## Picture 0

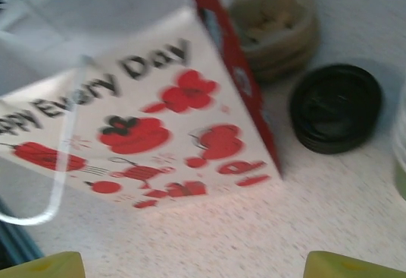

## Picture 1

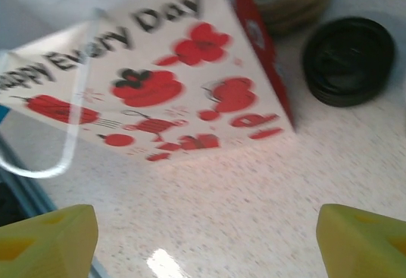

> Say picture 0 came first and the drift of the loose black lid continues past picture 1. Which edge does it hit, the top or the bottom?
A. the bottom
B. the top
B
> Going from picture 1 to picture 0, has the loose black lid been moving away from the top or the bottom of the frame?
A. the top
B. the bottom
A
